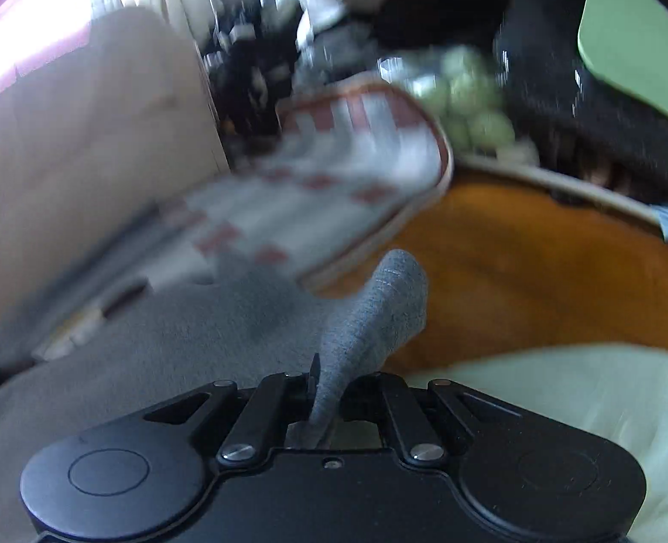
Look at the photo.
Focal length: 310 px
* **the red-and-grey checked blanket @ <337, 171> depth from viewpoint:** 53 cm
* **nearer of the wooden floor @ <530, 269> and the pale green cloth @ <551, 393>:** the pale green cloth
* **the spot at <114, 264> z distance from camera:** 44 cm
